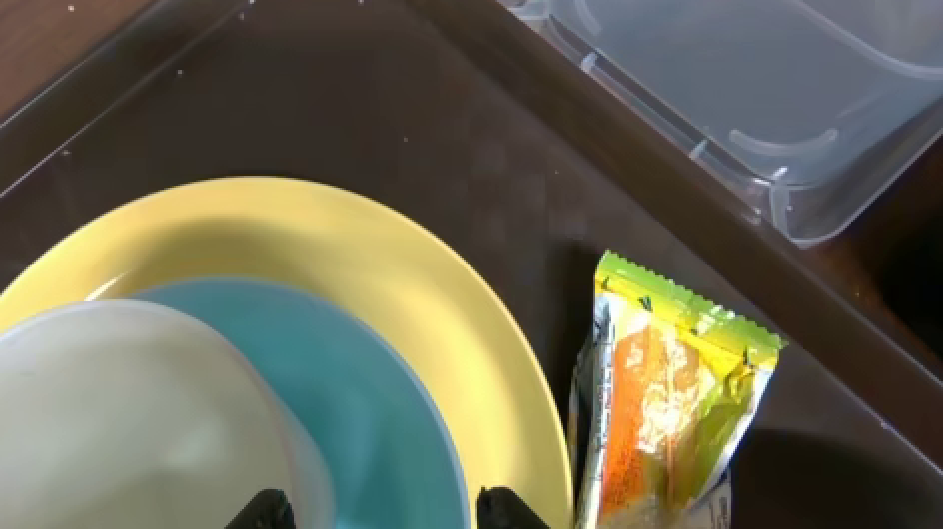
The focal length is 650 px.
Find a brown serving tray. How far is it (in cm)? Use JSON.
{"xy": [324, 64], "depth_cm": 23.1}
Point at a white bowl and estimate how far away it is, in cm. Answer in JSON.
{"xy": [102, 436], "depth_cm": 12.0}
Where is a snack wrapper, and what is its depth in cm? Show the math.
Location: (676, 364)
Edges: (569, 430), (727, 467)
Size in the image = √((727 - 569)² + (467 - 430)²) = 162 px
Physical size ≈ 4.1 cm
Depth = focal length · physical size / size in the image = 650 · 4.1 / 162 = 16.5 cm
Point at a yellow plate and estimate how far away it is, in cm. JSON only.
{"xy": [288, 232], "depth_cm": 20.1}
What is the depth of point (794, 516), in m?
0.17
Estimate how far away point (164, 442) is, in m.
0.12
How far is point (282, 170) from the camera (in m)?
0.22
